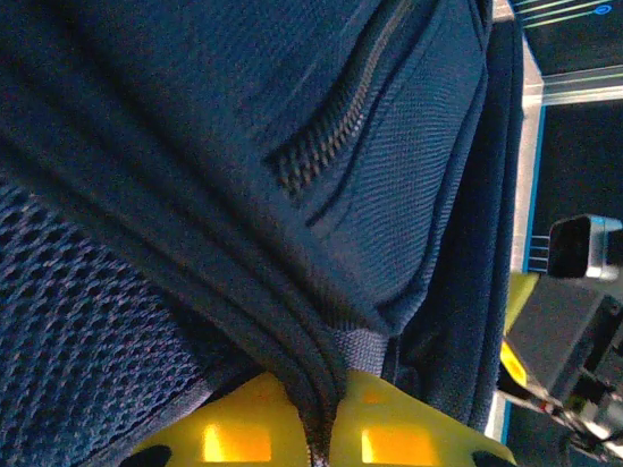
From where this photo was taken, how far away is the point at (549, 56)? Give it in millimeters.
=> 687
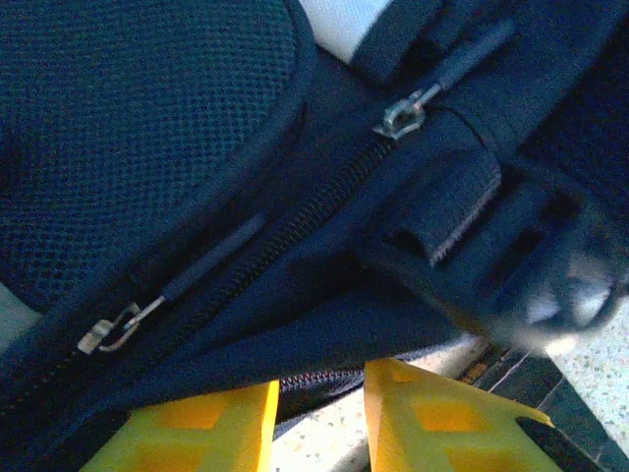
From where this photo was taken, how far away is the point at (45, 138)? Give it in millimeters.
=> 99
